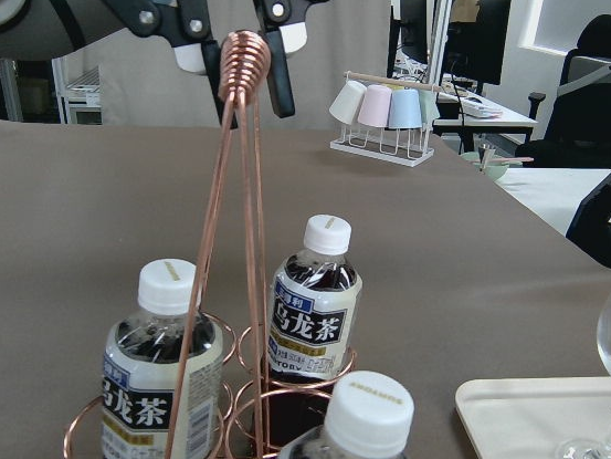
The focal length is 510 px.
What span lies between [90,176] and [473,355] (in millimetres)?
796

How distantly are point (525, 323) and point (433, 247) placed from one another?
0.693 ft

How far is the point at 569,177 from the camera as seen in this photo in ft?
4.892

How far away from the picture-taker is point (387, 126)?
1.173 m

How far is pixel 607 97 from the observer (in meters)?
2.897

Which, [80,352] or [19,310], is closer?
[80,352]

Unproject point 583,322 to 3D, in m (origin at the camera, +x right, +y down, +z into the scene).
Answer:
(0.349, 0.116, 0.630)

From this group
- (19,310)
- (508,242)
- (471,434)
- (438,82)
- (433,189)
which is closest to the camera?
(471,434)

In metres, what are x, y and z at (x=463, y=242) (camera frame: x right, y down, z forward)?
(0.255, 0.021, 0.819)

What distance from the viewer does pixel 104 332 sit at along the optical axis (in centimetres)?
56.9

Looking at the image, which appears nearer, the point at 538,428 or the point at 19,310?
the point at 538,428

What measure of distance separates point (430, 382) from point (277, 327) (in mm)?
236

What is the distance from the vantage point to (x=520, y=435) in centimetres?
45.9

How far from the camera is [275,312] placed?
35.5 cm

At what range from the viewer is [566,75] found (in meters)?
3.029

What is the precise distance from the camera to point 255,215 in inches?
34.82

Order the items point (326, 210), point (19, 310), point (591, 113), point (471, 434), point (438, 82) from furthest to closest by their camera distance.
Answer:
1. point (591, 113)
2. point (438, 82)
3. point (326, 210)
4. point (19, 310)
5. point (471, 434)

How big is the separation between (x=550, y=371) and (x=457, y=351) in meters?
0.098

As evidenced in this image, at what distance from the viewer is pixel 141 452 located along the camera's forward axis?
0.280m

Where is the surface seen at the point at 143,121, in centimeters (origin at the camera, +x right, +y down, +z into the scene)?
(-60.3, -40.3, 192.0)

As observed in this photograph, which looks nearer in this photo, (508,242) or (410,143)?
(508,242)

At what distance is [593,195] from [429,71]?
2.057ft

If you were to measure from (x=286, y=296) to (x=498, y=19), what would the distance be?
2000 millimetres
